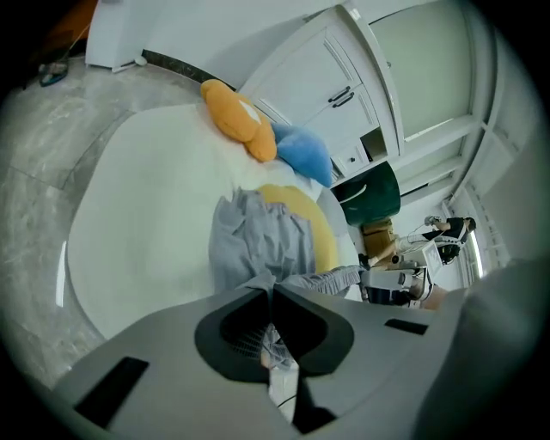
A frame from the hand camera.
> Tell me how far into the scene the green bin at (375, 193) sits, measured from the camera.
112.0 cm
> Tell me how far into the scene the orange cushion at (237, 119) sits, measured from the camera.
24.6 cm
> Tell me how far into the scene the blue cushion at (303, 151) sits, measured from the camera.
41.9 cm
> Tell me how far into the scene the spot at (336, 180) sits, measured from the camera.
100.6 cm
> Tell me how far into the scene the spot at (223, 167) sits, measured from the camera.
24.0 cm
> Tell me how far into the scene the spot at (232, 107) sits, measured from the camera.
23.2 cm
